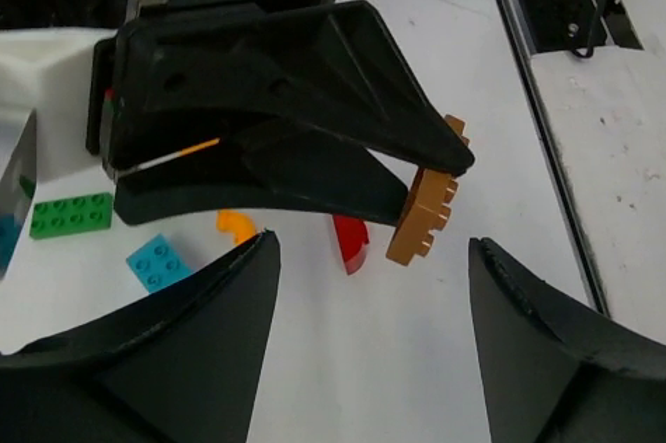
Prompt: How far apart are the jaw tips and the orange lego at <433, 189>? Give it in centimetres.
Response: 6.0 cm.

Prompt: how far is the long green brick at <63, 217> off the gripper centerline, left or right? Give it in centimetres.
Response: Left: 27.3 cm.

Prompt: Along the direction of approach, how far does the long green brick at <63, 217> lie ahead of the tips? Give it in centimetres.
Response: 18.3 cm.

